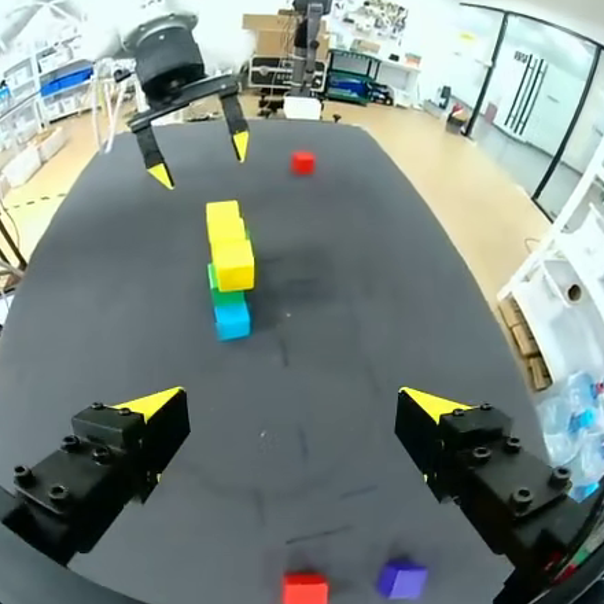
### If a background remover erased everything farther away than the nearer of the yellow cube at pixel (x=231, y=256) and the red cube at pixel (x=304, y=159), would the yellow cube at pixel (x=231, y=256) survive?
yes

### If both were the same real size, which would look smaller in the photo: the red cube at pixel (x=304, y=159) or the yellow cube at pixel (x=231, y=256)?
the red cube

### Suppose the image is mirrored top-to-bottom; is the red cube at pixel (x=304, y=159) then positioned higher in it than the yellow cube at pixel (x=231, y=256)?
no

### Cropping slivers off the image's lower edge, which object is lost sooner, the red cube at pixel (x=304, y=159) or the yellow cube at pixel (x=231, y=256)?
the yellow cube

